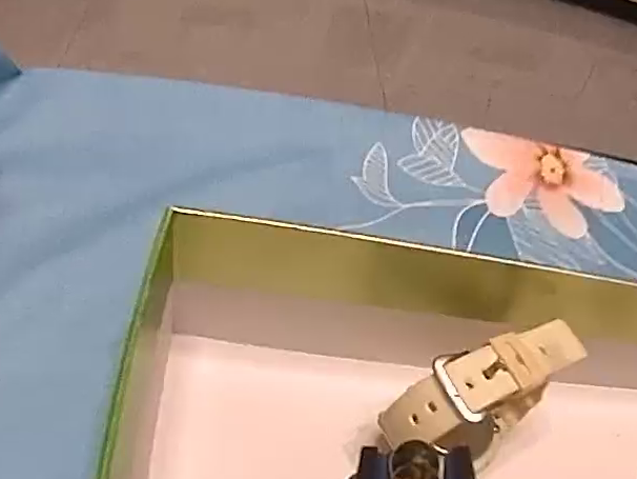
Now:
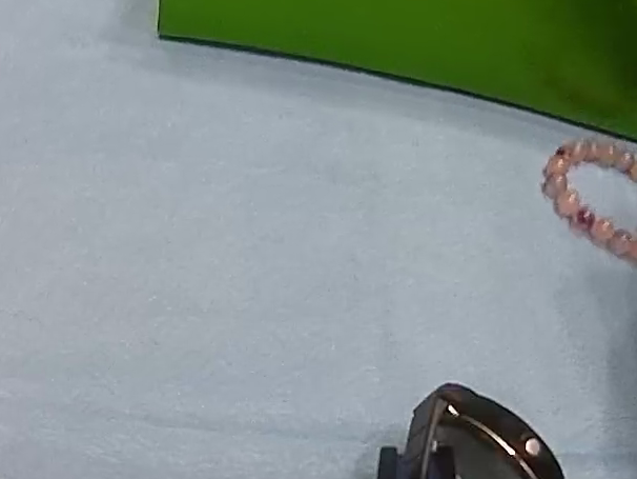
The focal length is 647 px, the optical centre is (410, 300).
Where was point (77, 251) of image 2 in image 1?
out of view
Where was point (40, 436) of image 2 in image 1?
out of view
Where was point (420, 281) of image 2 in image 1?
out of view
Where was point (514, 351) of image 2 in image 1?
out of view
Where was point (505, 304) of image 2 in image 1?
out of view
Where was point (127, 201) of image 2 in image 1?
out of view
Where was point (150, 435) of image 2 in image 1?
out of view
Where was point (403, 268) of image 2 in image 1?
out of view
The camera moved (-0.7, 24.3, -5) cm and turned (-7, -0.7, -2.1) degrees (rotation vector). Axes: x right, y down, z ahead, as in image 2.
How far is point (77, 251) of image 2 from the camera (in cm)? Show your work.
Same point in image 1: out of view, so can't triangulate
Depth ≈ 15.3 cm
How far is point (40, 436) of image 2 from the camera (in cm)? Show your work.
Same point in image 1: out of view, so can't triangulate
Depth ≈ 12.8 cm
